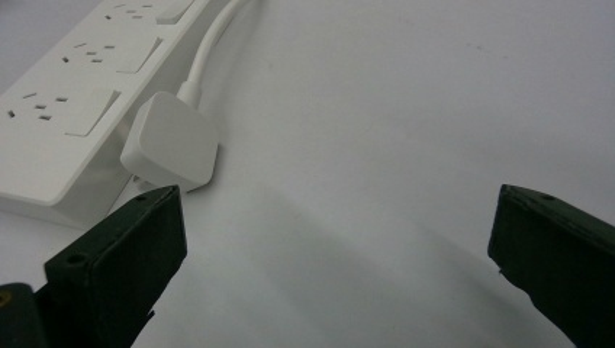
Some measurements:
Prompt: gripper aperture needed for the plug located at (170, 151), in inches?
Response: 1.4 in

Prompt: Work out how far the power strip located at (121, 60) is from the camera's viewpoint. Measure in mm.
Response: 175 mm

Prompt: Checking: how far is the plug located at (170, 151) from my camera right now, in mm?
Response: 130 mm

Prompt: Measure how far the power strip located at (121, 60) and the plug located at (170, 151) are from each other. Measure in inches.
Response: 3.4 in

